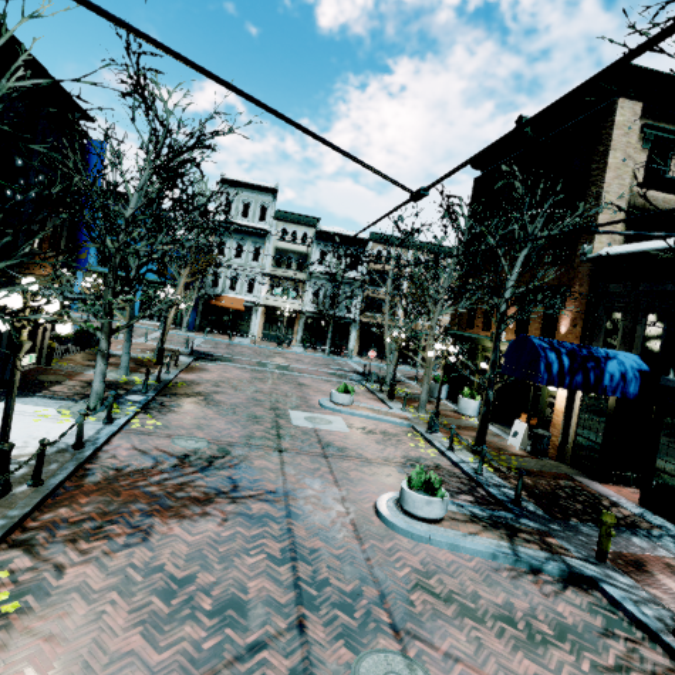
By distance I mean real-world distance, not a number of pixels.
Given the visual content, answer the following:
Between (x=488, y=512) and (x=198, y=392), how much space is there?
11.7m

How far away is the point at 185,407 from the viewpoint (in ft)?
51.5

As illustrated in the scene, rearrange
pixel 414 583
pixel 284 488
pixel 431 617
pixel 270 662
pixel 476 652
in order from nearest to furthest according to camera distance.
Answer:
pixel 270 662 < pixel 476 652 < pixel 431 617 < pixel 414 583 < pixel 284 488

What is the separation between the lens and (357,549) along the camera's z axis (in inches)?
333

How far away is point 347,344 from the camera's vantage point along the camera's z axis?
4355 centimetres

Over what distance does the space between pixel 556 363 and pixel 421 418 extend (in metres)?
8.30

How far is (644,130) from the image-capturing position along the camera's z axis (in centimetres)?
1598

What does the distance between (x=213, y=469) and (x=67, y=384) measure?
7966mm

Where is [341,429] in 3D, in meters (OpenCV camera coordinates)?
(0.12, 3.22, 16.34)

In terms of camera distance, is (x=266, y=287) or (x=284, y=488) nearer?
(x=284, y=488)

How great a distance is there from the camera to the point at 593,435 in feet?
51.3

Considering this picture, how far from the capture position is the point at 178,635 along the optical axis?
5.66m

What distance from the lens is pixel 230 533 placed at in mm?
8174

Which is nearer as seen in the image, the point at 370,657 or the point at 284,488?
the point at 370,657

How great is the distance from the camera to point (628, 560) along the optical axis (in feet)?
32.2

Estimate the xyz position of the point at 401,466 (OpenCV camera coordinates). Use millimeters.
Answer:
(1828, 3712, 13528)

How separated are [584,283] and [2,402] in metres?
18.9

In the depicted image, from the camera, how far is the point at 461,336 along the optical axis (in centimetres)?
2506

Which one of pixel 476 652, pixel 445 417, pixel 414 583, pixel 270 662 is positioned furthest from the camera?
pixel 445 417

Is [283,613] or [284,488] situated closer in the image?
[283,613]

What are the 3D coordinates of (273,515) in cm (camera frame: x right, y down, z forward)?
(-127, 346, 914)

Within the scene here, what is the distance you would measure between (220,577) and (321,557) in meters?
1.80

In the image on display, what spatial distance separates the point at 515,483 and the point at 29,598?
11.8 metres
